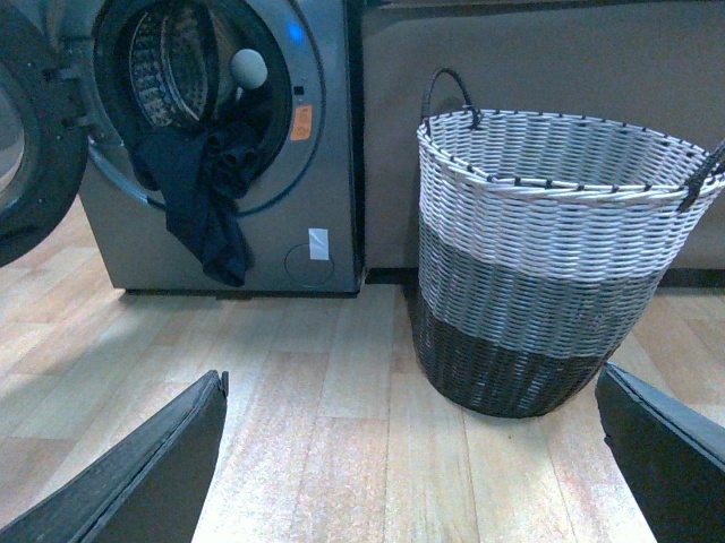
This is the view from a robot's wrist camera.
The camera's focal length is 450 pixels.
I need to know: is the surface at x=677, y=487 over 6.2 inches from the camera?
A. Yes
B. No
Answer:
B. No
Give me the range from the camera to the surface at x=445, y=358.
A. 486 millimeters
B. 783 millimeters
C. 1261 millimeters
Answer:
B. 783 millimeters
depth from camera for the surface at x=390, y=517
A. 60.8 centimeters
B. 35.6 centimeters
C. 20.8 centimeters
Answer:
A. 60.8 centimeters
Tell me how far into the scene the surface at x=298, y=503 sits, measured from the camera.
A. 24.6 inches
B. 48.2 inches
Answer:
A. 24.6 inches
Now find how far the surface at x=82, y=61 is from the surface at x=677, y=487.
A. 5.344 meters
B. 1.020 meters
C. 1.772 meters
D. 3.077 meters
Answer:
B. 1.020 meters
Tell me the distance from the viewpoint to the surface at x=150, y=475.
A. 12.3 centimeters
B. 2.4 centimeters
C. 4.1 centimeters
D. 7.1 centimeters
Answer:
D. 7.1 centimeters
